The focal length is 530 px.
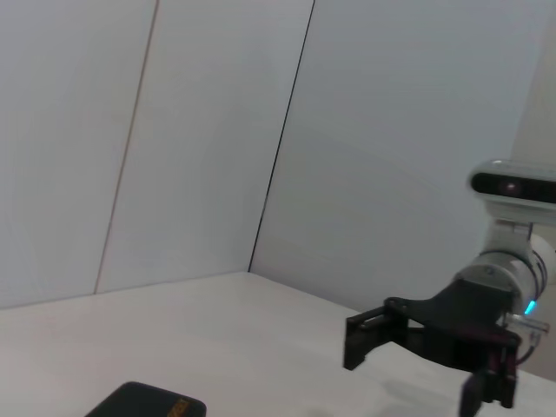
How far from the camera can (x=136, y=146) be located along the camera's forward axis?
2.097ft

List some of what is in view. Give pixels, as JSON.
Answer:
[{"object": "black glasses case", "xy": [143, 402]}]

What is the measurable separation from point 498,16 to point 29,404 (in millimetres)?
831

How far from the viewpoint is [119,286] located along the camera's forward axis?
684 mm

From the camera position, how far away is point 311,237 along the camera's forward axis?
95.6 centimetres

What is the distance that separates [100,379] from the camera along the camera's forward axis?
0.454 meters

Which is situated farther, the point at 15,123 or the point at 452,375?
the point at 452,375

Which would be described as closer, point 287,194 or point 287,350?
point 287,350

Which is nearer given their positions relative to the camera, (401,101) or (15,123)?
(15,123)

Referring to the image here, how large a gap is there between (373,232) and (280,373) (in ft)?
1.370

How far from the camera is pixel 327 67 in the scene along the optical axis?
0.935 metres

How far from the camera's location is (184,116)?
704 millimetres

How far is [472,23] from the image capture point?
2.805ft

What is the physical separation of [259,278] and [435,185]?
348 mm

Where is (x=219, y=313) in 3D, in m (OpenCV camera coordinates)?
(-0.070, 0.136, 0.703)

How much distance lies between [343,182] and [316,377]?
0.436 meters

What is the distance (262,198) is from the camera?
3.200 ft

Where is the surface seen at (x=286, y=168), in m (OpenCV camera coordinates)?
(0.026, -0.078, 0.971)
